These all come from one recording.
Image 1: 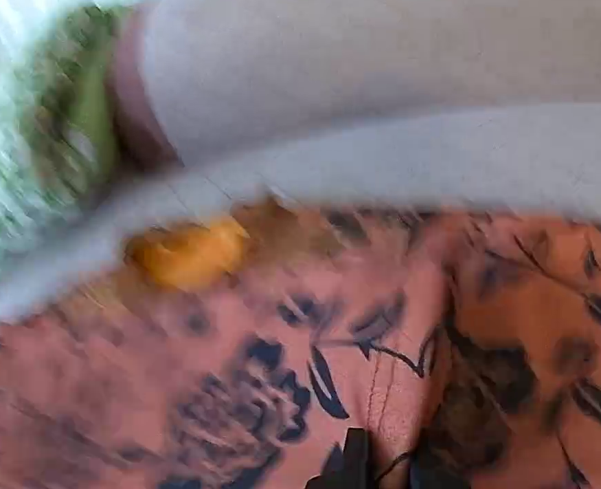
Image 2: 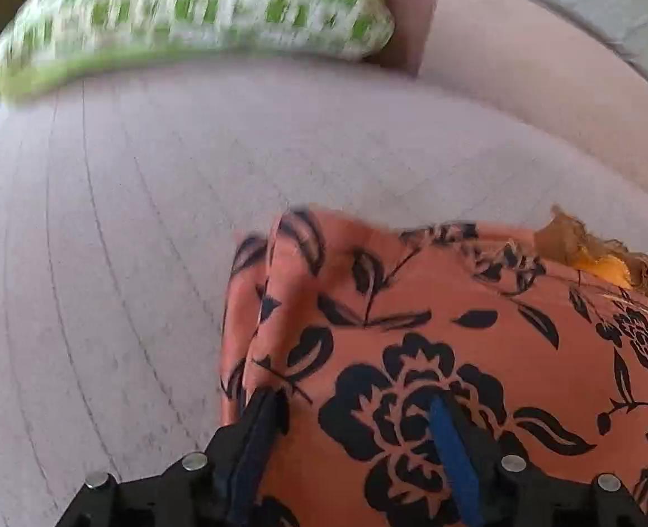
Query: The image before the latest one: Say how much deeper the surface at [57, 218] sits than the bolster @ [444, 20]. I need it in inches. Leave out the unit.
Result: 4.7
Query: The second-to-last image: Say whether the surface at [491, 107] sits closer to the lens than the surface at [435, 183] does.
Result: No.
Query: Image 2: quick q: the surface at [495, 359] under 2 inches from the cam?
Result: No.
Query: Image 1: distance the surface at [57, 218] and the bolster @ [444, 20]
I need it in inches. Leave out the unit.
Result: 18.7
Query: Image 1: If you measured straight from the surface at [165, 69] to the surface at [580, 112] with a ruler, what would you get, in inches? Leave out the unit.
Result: 17.0
